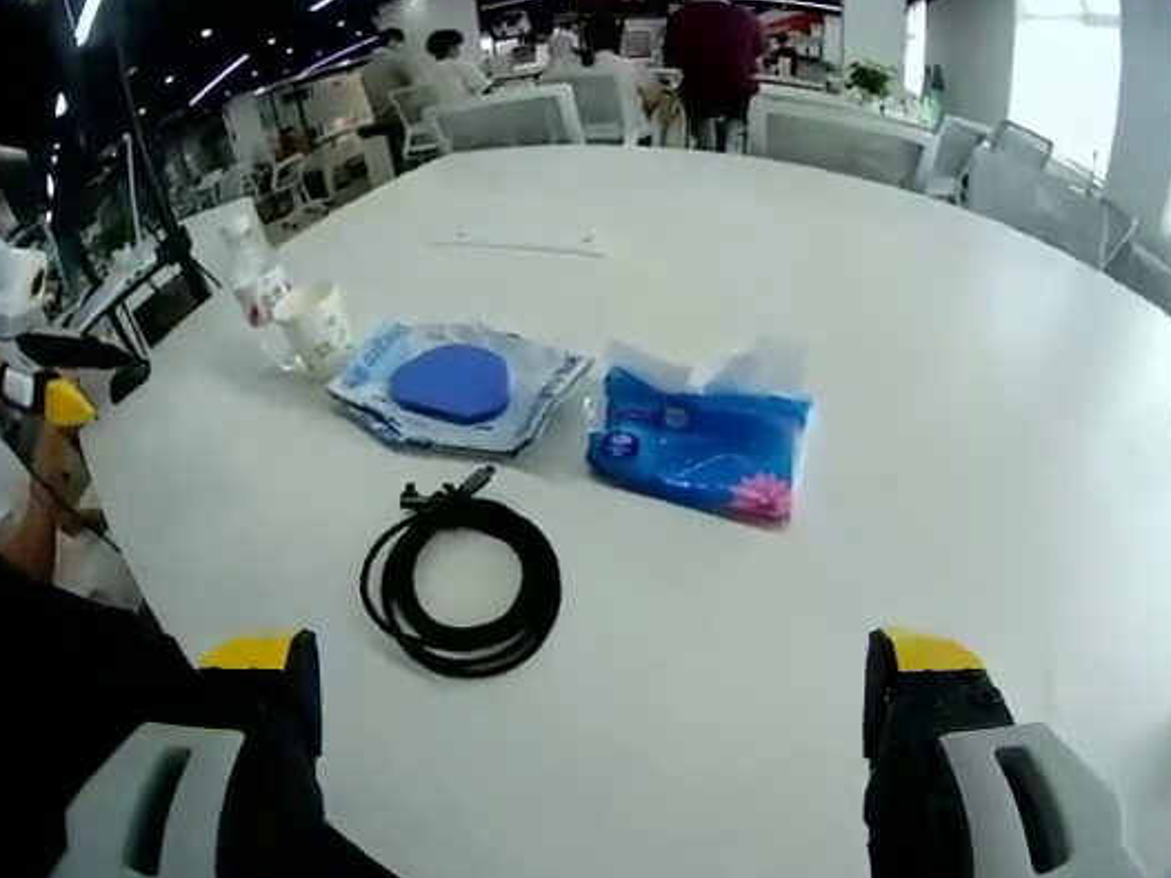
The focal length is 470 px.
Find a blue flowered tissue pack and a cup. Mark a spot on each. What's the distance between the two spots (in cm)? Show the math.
Blue flowered tissue pack: pixel (712, 443), depth ≈ 29.0 cm
Cup: pixel (312, 318), depth ≈ 38.0 cm
Gap in the image plane ≈ 35.2 cm
Depth gap = 38.0 - 29.0 = 9.0 cm
Straight-line distance = √(gap in the image plane² + depth gap²) = √(35.2² + 9.0²) = 36.3 cm
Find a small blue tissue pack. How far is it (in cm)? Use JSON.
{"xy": [465, 387], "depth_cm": 37.8}
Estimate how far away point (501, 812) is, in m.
0.17
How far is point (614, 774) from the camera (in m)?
0.18
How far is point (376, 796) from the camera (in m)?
0.18
